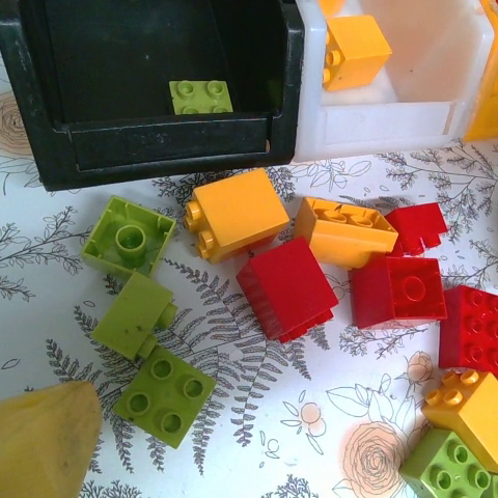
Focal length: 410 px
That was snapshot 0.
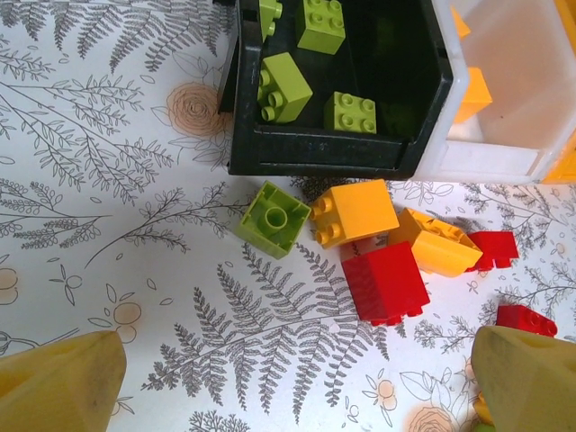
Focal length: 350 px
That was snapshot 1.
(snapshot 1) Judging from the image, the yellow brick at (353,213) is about 0.05 metres long.
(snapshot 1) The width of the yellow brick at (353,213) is 0.03 metres.
